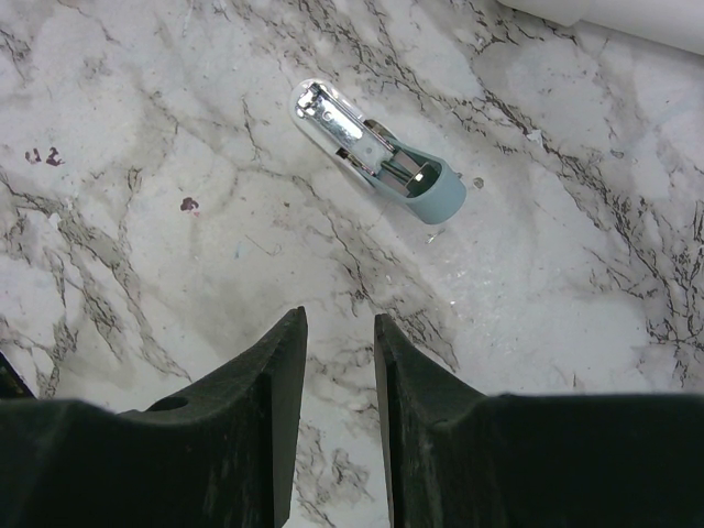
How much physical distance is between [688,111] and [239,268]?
25.0cm

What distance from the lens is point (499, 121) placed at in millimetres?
224

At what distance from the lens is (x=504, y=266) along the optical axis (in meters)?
0.231

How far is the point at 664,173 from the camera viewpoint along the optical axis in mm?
224

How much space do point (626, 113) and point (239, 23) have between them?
20.8 centimetres

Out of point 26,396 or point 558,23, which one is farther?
point 26,396

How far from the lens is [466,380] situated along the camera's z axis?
0.237 meters

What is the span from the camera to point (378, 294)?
0.234 m

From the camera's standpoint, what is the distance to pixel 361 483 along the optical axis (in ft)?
0.799

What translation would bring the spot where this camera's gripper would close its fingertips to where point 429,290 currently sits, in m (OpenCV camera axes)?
(0.046, -0.007, 0.084)

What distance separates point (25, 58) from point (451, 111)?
9.05 inches

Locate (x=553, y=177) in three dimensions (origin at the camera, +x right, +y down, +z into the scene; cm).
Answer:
(10.4, -4.7, 22.6)

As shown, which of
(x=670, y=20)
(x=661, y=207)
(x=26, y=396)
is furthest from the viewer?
(x=26, y=396)

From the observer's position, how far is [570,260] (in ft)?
0.751

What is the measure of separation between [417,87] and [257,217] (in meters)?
0.108

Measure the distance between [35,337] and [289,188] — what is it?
0.169 metres

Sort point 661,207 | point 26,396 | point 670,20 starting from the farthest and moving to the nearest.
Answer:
point 26,396, point 661,207, point 670,20

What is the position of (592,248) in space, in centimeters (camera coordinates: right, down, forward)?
(12.6, -1.0, 22.8)

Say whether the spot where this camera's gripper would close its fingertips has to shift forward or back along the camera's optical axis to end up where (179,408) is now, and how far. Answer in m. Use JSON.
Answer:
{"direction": "back", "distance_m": 0.078}

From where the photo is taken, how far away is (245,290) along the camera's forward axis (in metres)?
0.236

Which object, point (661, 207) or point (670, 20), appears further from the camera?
point (661, 207)

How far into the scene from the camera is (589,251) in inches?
8.99

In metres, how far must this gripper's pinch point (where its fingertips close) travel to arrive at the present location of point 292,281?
0.091

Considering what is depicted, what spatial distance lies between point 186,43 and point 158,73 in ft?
0.071

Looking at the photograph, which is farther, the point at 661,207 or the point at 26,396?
the point at 26,396

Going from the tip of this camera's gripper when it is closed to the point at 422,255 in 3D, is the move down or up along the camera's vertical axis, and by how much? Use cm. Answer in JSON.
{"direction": "up", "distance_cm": 2.6}

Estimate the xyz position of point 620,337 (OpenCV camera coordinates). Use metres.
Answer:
(0.144, 0.038, 0.232)
